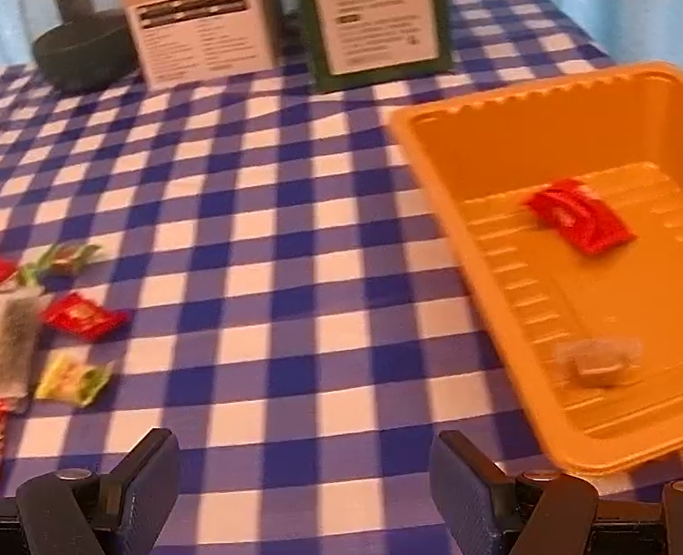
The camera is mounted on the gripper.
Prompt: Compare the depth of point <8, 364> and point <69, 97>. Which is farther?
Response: Point <69, 97>

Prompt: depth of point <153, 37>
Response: Approx. 63.0 centimetres

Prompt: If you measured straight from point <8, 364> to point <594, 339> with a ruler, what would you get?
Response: Approx. 32.4 centimetres

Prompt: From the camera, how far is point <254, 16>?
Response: Approx. 61.6 centimetres

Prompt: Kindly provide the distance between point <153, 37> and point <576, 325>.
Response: Approx. 49.2 centimetres

